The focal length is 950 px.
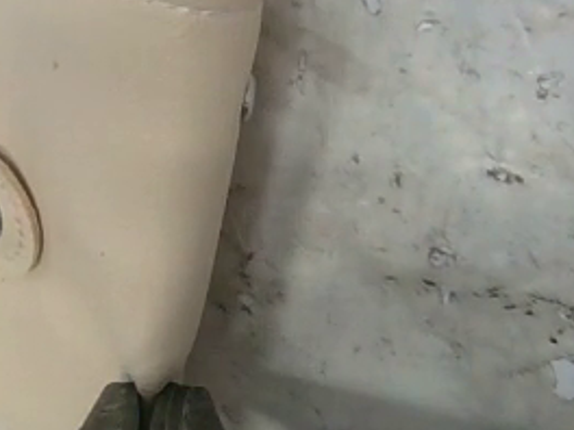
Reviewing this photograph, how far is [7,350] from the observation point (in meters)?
0.166

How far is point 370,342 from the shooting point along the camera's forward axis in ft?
0.455

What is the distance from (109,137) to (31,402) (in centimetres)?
6.5

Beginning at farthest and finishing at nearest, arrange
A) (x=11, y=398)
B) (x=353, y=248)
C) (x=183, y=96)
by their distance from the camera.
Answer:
(x=11, y=398), (x=353, y=248), (x=183, y=96)

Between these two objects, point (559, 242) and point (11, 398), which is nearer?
point (559, 242)

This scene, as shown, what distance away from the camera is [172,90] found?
0.116 m

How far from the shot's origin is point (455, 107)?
0.122 m

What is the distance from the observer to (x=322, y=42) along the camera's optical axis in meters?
0.131

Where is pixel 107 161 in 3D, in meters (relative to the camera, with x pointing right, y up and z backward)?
(-0.025, 0.007, -0.127)

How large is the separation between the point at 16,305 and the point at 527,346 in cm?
8.4

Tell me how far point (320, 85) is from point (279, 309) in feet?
0.118

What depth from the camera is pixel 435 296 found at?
13.0cm

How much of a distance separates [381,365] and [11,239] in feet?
0.203

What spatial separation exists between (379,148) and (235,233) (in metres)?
0.030

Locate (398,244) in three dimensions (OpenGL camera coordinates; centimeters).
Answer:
(1.5, -0.4, -13.2)

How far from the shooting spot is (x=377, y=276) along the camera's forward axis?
13.5 centimetres

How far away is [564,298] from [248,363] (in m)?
0.055

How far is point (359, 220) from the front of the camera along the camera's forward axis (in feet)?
0.442

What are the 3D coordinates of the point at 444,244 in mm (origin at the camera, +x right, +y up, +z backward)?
(21, -4, -128)

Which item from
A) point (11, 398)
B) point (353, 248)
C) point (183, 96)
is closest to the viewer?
point (183, 96)

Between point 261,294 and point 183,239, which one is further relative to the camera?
point 261,294

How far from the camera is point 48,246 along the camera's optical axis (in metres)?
0.145
